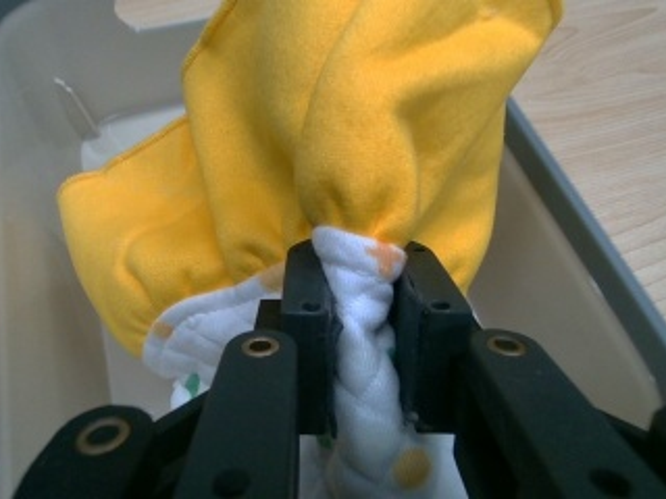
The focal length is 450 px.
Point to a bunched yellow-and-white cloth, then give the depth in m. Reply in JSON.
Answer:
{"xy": [325, 136], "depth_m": 0.081}

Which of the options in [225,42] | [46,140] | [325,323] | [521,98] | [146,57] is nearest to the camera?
[325,323]

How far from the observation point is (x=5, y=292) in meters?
0.141

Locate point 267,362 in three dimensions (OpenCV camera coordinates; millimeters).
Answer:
(-10, 17, 68)

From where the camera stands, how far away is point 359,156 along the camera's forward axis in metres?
0.081

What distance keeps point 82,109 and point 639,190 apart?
321 mm

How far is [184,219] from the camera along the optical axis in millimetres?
141

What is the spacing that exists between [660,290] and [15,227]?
11.86 inches

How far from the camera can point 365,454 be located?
8.1 cm

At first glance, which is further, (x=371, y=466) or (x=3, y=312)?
(x=3, y=312)

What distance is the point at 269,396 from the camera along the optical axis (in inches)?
2.39

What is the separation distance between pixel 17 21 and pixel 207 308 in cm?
17.5

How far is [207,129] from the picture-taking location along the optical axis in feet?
0.408

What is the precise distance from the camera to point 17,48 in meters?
0.194

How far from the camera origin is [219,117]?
0.122 meters

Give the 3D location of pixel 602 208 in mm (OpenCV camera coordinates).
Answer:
(153, -23, 264)

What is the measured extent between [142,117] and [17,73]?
75mm

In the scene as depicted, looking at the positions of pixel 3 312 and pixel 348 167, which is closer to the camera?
pixel 348 167
